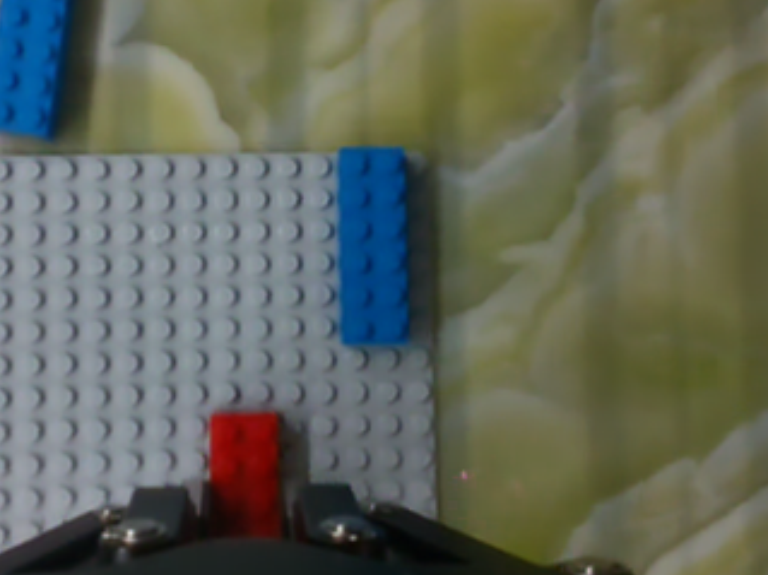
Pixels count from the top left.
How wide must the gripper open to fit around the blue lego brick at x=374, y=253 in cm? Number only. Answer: 1.6
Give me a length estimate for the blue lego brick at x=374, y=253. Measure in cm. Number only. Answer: 4.7
